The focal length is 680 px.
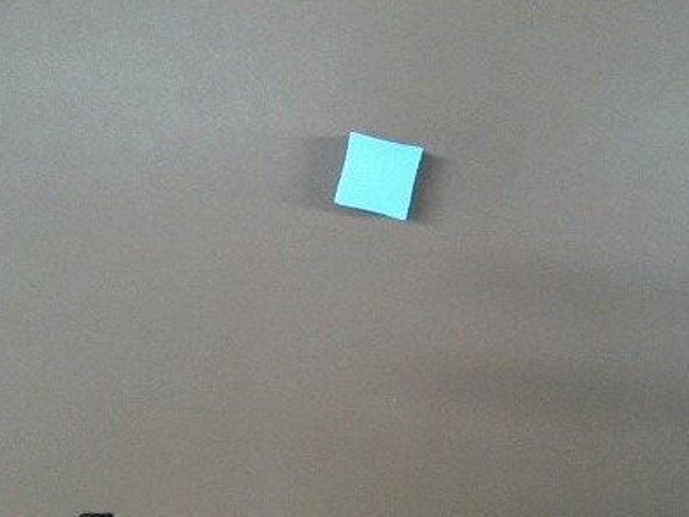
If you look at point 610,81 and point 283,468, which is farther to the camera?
point 283,468

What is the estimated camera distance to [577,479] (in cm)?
63.3

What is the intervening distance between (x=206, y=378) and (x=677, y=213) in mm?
456

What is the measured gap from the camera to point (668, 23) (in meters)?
0.59

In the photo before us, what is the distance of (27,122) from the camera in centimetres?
62.3

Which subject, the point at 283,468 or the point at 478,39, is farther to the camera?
the point at 283,468

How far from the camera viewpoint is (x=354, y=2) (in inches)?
23.58

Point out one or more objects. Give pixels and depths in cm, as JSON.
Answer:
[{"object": "blue block", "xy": [378, 174], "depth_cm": 54.9}]

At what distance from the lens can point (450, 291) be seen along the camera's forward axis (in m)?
0.62

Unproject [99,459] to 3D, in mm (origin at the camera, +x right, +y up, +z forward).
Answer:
(-238, -196, 654)

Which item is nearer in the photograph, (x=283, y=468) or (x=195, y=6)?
(x=195, y=6)

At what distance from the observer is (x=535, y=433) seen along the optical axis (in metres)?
0.63

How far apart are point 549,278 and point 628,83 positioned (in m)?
0.18

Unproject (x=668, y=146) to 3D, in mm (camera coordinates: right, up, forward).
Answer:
(286, 98, 599)

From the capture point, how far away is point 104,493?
0.66 m

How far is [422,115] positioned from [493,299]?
177mm

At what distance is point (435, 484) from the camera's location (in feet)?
2.10

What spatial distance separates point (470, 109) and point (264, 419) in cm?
34.1
